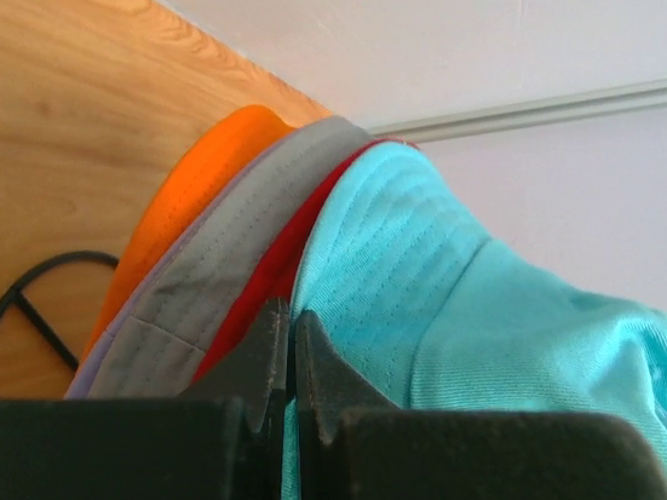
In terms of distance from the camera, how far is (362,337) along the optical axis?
148 millimetres

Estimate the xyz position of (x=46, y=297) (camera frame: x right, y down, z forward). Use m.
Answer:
(-0.145, 0.024, 0.252)

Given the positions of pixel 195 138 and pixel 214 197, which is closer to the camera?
pixel 214 197

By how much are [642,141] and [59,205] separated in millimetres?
747

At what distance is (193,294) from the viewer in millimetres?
132

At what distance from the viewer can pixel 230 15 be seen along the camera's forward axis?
0.393 metres

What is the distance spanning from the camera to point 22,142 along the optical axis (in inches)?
9.61

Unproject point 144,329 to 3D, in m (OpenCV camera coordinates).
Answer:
(-0.047, 0.020, 0.126)

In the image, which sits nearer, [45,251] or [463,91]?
[45,251]

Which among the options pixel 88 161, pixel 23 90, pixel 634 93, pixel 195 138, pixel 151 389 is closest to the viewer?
pixel 151 389

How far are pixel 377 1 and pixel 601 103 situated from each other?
477 millimetres

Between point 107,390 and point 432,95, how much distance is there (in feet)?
2.044

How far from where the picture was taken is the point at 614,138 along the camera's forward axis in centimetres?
74.9

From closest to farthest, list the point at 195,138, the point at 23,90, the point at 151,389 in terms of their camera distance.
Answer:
the point at 151,389, the point at 23,90, the point at 195,138

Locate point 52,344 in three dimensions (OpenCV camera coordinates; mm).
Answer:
(-141, 48, 252)

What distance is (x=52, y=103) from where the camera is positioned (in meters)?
0.264

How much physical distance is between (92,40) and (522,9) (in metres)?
0.337

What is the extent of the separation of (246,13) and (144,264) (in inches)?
12.42

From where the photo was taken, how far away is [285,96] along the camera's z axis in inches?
22.01

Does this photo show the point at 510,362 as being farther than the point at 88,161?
No

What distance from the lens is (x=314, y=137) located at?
0.163 m

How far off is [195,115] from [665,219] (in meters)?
0.652

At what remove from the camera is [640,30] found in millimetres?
516
